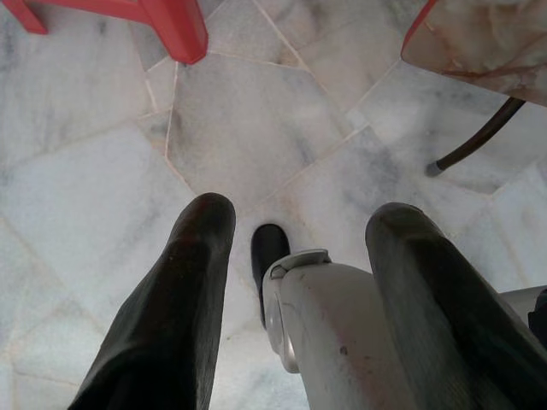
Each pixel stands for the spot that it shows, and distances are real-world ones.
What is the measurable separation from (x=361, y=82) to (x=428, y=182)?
234mm

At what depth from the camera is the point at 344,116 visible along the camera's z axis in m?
0.669

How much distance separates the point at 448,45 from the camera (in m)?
0.367

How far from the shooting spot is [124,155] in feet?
2.128

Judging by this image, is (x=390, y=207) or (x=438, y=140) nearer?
(x=390, y=207)

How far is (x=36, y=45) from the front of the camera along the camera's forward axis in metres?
0.650

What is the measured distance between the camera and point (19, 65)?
2.125ft

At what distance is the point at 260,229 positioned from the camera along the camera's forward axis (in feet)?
2.098

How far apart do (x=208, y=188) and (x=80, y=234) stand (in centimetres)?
25.0

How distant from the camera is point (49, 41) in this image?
0.650 m

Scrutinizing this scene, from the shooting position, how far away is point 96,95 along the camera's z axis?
650 mm

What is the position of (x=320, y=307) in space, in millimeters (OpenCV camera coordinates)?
(24, 53, 178)

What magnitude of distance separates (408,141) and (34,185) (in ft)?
2.326

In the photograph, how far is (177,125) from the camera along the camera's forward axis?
65.3 cm

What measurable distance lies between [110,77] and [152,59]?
0.085 m

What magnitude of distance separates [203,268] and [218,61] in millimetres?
661

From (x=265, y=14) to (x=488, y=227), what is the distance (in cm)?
60.1

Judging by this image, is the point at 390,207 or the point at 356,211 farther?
the point at 356,211

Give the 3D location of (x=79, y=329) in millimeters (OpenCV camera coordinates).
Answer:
(-358, 233, 639)

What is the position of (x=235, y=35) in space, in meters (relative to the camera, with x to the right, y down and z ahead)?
(-0.075, -0.320, 0.664)
